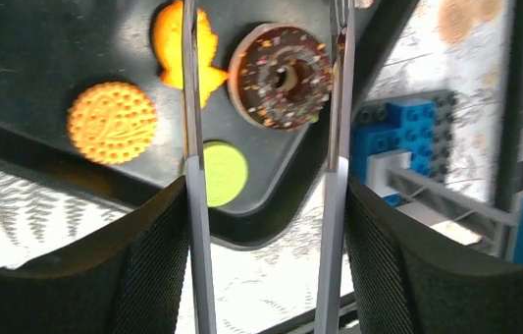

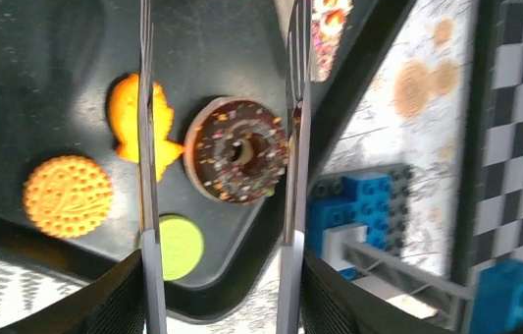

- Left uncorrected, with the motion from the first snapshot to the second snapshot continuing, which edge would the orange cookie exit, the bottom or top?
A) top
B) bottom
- B
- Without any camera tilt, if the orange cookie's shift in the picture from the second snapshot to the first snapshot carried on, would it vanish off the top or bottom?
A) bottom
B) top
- B
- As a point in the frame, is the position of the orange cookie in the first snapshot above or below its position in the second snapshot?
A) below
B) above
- B
